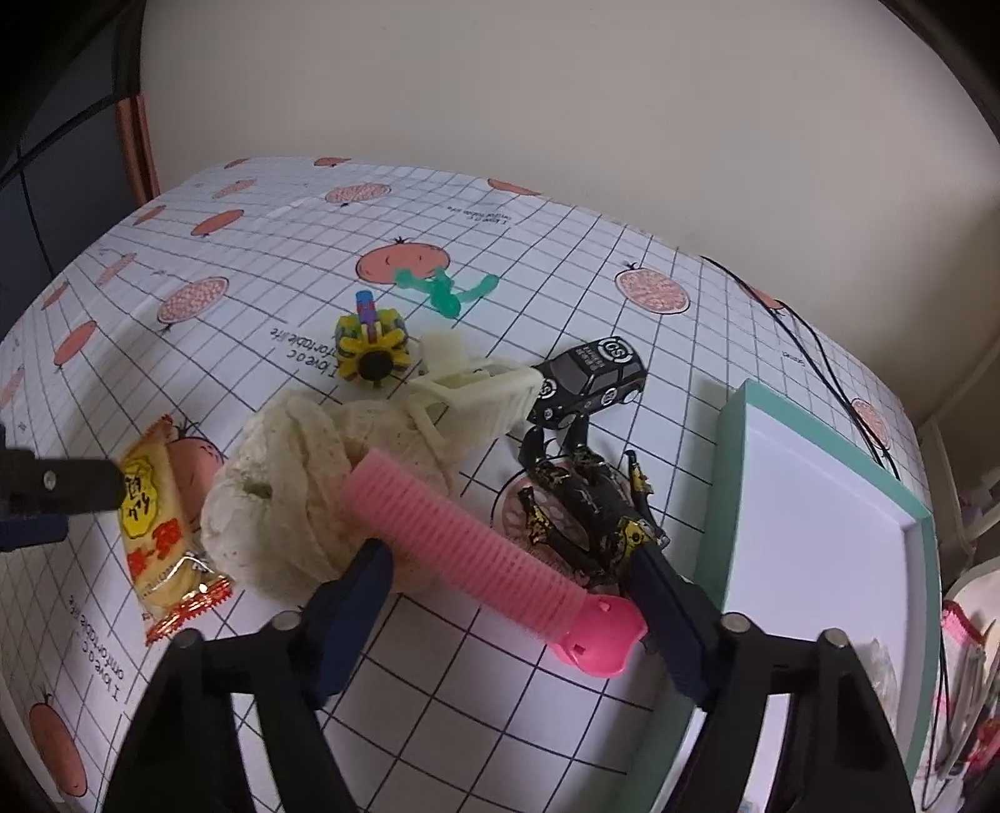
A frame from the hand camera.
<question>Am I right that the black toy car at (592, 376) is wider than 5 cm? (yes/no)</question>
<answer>No.</answer>
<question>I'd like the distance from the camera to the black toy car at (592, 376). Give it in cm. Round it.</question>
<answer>Approximately 18 cm.</answer>
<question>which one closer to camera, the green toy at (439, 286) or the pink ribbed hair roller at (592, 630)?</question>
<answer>The pink ribbed hair roller.</answer>
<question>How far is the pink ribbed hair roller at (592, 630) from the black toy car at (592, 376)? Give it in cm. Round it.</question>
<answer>Approximately 11 cm.</answer>
